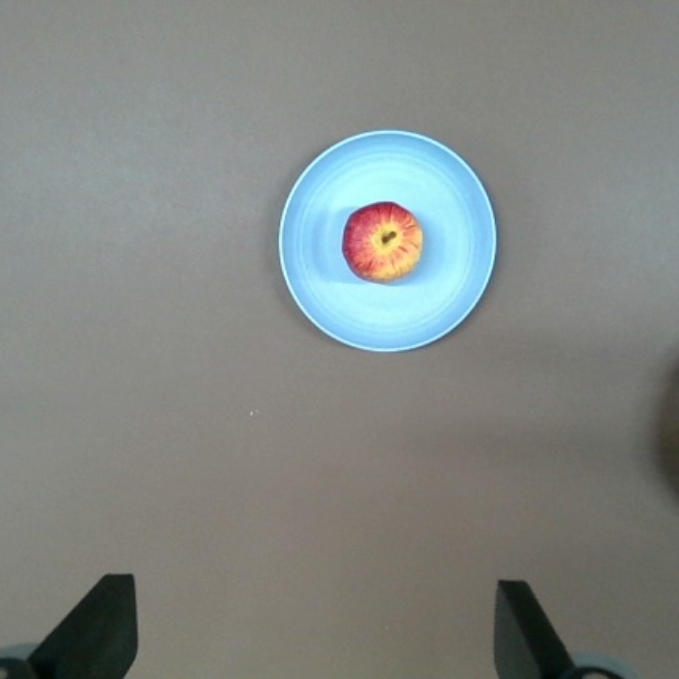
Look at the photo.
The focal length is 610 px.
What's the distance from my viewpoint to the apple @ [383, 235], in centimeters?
51.9 centimeters
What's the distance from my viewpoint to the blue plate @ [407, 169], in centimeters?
56.2 centimeters
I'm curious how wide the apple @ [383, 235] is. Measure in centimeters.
6.6 centimeters
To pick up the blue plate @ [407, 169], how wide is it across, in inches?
7.8 inches
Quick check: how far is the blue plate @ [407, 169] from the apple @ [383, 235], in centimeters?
8.6 centimeters
